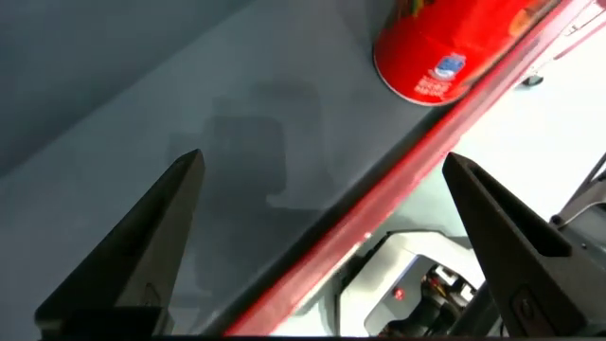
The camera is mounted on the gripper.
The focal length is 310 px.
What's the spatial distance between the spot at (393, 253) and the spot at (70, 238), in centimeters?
Roughly 89.6cm
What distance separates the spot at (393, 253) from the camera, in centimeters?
Roughly 94.6cm
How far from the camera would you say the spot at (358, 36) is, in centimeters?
Roughly 21.4cm
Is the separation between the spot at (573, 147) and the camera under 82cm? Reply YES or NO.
NO
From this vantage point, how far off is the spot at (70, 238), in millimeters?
Roughly 171mm
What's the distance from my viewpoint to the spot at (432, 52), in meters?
Roughly 0.155m
